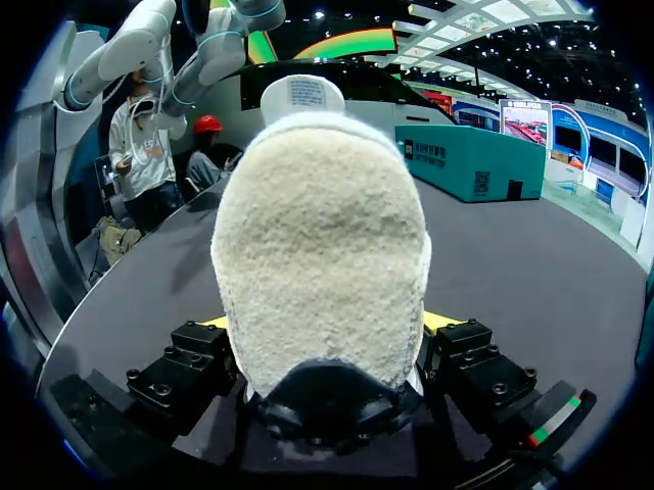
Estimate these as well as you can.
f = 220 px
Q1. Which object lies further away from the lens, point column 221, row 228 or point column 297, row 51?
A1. point column 297, row 51

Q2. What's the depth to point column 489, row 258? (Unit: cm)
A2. about 18.6 centimetres

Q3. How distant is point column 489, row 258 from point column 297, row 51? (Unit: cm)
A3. about 623.7 centimetres

